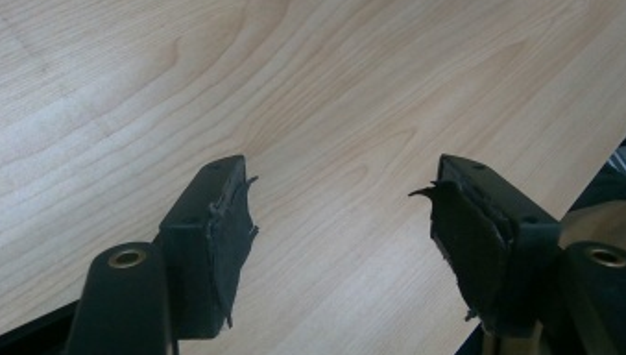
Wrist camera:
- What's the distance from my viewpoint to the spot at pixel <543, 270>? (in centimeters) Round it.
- 8 centimeters
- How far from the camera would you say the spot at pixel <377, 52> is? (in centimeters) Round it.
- 29 centimeters
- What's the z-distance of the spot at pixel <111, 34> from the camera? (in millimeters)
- 231 millimeters
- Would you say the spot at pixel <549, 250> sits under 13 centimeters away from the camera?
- yes
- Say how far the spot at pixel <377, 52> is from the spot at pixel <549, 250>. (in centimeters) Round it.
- 23 centimeters
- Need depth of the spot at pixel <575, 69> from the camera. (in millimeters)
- 349 millimeters
